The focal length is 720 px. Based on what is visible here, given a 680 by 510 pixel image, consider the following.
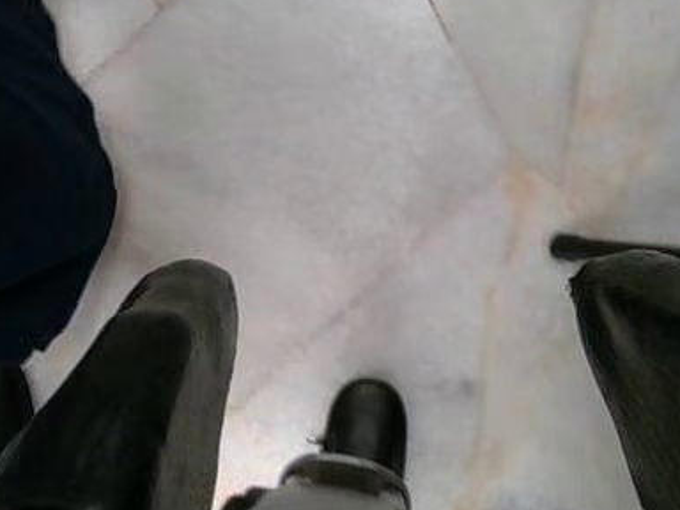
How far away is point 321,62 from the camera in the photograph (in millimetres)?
657

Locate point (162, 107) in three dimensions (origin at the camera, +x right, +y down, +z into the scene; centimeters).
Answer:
(-17.0, -14.2, 66.8)

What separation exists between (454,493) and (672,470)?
60.6 cm

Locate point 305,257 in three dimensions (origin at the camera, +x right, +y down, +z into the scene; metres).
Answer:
(-0.032, 0.001, 0.659)

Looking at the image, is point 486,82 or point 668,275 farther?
point 486,82

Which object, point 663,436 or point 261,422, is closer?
point 663,436

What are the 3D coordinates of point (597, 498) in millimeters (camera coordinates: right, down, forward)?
(224, 211, 647)

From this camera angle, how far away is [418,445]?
655mm

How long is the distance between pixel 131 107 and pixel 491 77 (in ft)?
1.11

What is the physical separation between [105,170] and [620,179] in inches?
17.97

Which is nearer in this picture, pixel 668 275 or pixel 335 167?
pixel 668 275

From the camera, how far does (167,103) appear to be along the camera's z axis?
0.67m

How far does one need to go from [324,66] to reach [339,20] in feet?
0.15

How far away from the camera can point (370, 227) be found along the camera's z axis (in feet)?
2.15

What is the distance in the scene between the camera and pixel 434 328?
652mm

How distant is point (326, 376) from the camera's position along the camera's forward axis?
65.9 centimetres

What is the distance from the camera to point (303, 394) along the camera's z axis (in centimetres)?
66.0

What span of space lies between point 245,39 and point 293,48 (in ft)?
0.15

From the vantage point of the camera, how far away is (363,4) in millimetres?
654

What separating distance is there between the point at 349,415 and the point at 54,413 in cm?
57.7

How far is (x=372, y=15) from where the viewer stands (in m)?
0.65
